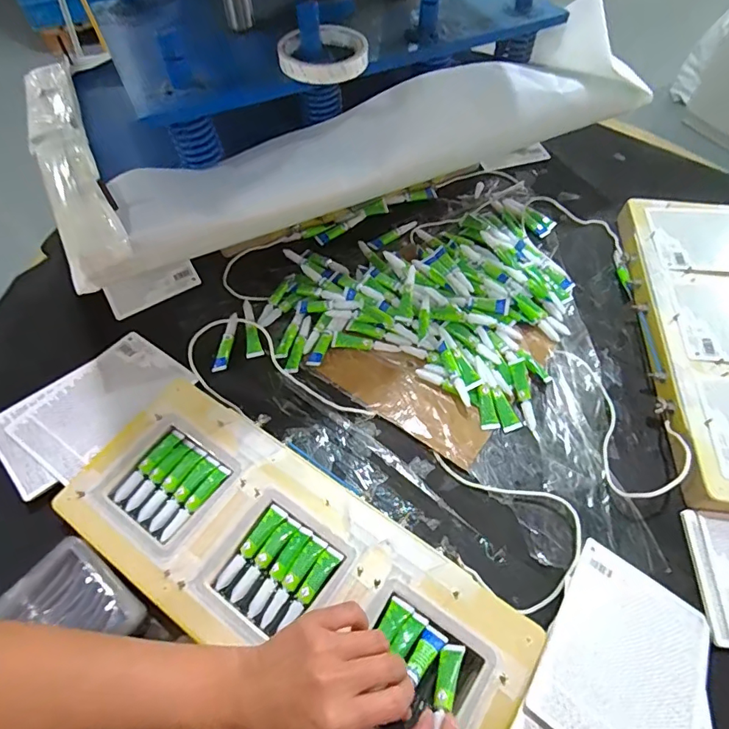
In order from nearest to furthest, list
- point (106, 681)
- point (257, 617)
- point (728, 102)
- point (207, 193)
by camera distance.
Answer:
point (106, 681) < point (257, 617) < point (207, 193) < point (728, 102)

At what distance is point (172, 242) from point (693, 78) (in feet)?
8.896

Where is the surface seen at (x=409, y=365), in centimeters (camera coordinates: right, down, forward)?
(5.2, 0.1, 54.1)

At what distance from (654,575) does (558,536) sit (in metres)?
0.089

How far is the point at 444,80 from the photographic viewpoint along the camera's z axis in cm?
50.3

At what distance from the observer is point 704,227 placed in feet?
2.025

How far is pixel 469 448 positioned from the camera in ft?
1.631

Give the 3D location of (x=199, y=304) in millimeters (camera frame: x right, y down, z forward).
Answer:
(-216, -78, 611)

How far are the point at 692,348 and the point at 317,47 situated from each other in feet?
1.701

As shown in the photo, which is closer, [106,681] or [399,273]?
[106,681]

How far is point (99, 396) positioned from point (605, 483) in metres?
0.555

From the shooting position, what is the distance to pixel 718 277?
569 mm

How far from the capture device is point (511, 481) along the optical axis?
48.2 cm

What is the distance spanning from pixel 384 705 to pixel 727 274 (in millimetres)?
607

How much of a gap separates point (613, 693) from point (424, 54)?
61.3 cm

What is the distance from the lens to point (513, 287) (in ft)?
1.932

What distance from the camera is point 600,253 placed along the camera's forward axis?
0.647 metres

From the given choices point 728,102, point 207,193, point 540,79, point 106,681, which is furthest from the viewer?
point 728,102

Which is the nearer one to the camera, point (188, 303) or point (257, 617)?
point (257, 617)

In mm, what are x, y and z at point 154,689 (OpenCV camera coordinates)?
(-137, 211, 304)

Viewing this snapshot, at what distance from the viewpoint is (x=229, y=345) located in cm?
56.5

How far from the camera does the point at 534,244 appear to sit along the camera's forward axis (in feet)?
2.137

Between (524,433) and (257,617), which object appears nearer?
(257,617)
